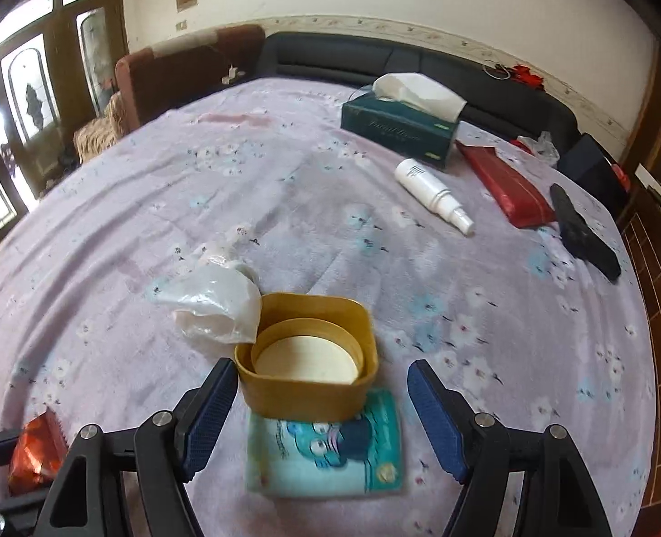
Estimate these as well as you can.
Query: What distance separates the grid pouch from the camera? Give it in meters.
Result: No grid pouch in view, so I can't say.
Query: Find the red pouch. Give the pixel, then the depth in meters.
Result: <508, 188>, 0.280 m
Query: From where this photo was taken, how far away is the point at <145, 357>? Give it in meters.
Result: 0.144 m
Query: How far off is the point at <283, 395> from the point at <195, 218>? Give it in meters.
Result: 0.188 m
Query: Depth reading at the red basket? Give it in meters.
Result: I don't see the red basket anywhere in the frame.
Query: closest to cam between the point at <346, 245> and the green tissue box?
Result: the point at <346, 245>
